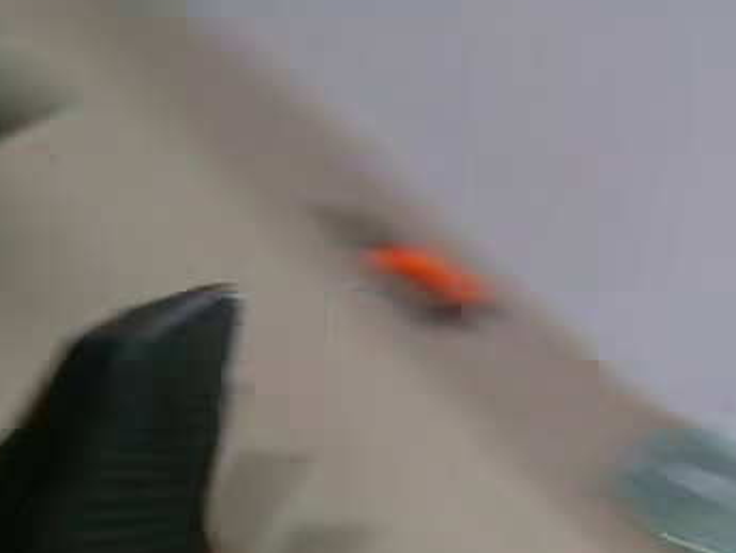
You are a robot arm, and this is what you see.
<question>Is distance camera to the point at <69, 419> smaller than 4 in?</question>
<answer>yes</answer>
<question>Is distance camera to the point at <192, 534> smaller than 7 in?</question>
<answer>yes</answer>
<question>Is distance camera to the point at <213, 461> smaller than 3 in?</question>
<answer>no</answer>
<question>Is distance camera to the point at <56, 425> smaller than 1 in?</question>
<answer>no</answer>
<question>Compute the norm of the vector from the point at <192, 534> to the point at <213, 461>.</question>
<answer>11 mm</answer>
